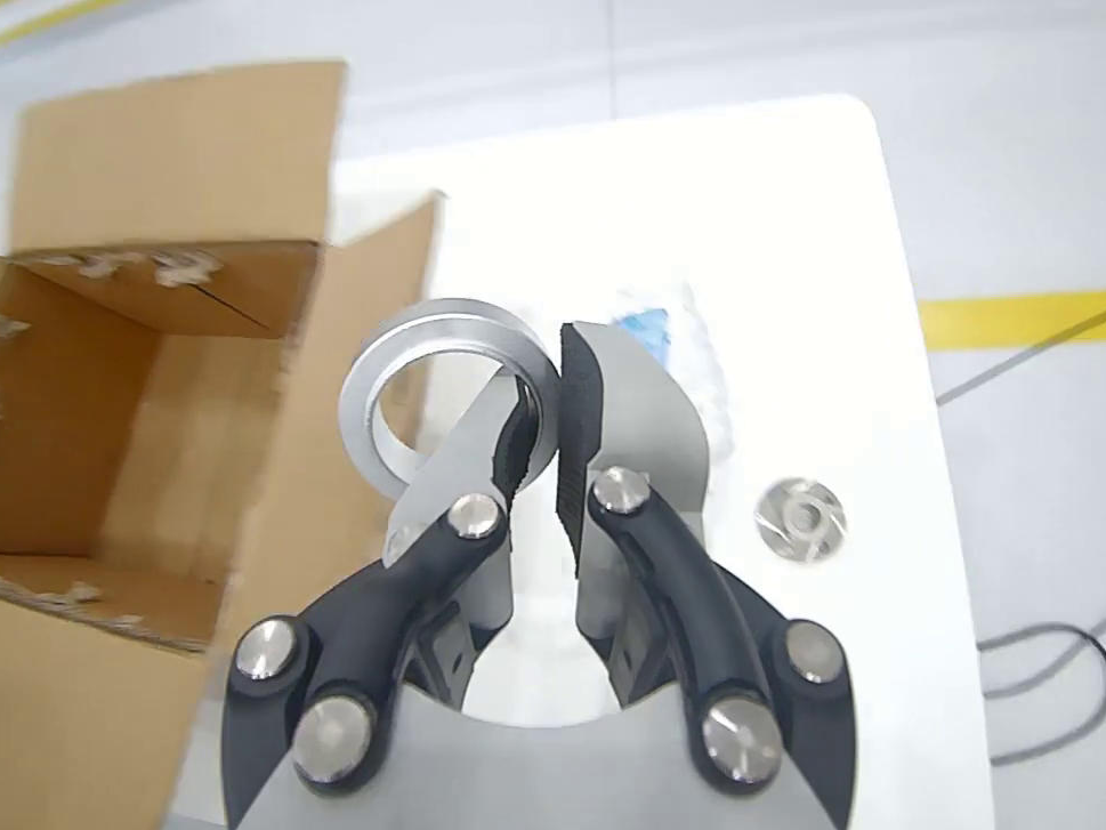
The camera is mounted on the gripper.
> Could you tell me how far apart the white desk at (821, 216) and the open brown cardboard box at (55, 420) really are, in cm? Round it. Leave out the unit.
65
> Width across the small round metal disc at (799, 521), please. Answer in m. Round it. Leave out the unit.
0.06
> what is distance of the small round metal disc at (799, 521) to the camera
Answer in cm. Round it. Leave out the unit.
37
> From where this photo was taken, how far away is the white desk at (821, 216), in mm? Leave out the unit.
439
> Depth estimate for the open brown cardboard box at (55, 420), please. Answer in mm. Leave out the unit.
451
